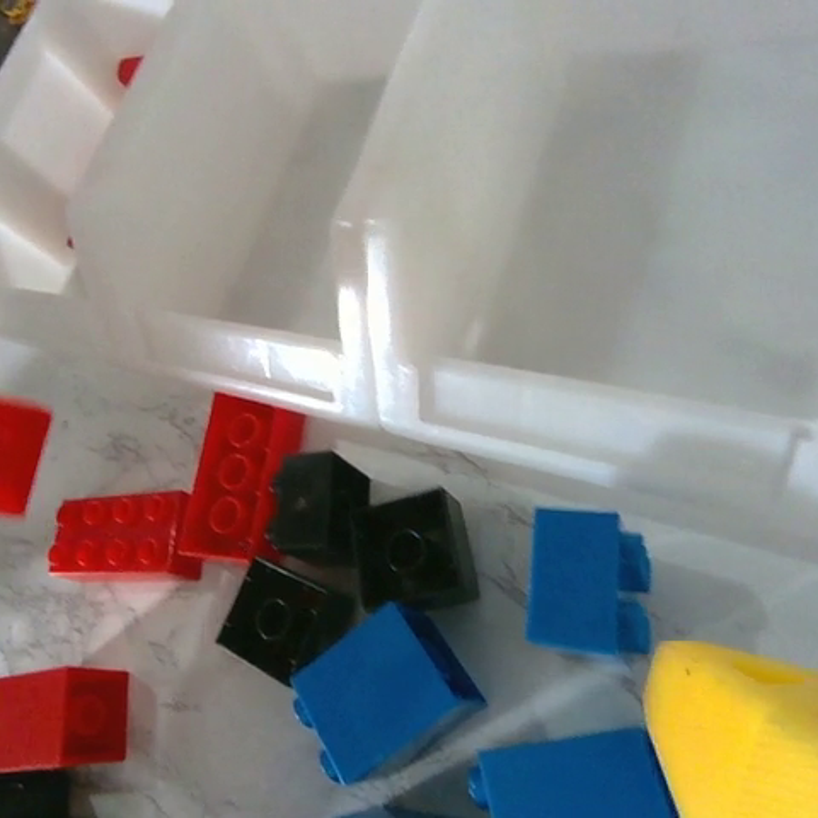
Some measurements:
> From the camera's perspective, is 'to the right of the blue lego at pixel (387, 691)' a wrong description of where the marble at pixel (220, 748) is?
yes
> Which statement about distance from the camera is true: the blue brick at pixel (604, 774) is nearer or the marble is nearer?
the blue brick is nearer
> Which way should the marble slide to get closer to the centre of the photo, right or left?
right
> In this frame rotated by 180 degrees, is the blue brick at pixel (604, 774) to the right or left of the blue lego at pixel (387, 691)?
left
